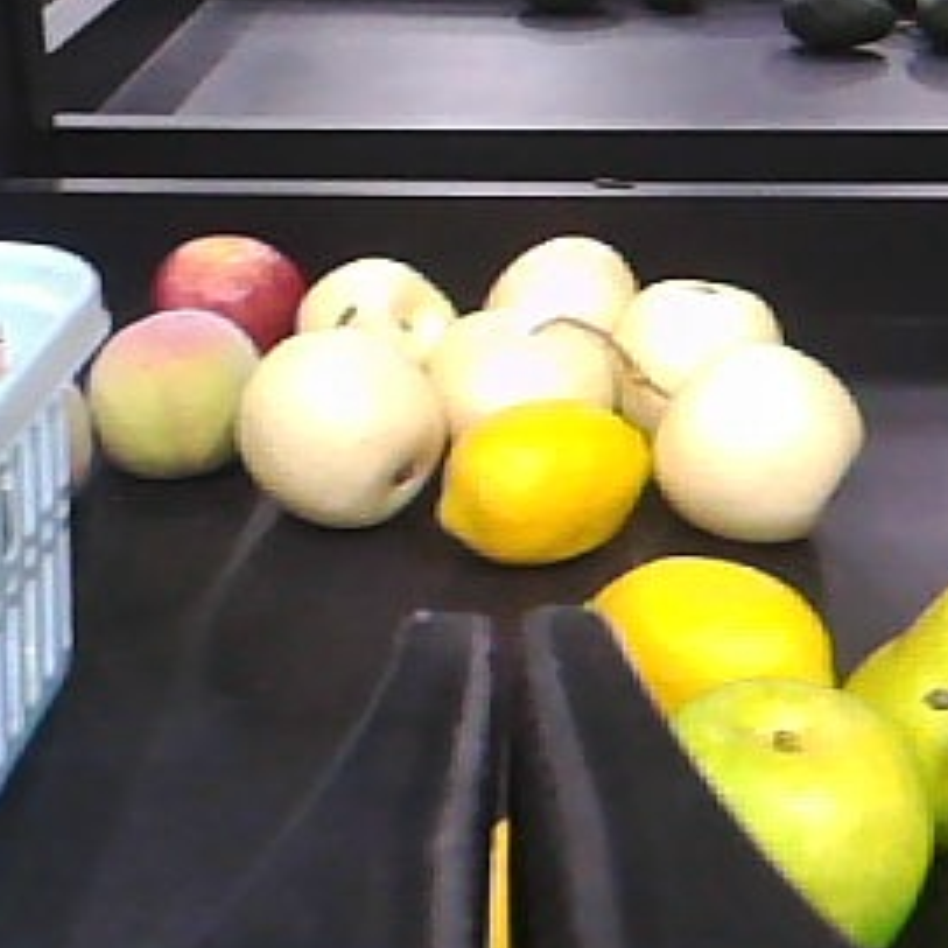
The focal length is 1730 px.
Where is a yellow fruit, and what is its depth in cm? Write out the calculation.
Location: (543, 484)
Opposite edges: (442, 482), (645, 482)
Size in pixels = 645 - 442 = 203 px
Actual size ~ 8.2 cm
Depth = focal length * actual size / size in pixels = 1730 * 8.2 / 203 = 69.9 cm
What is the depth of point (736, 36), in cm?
152.8
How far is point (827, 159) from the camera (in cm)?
101.6
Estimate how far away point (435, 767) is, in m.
0.093
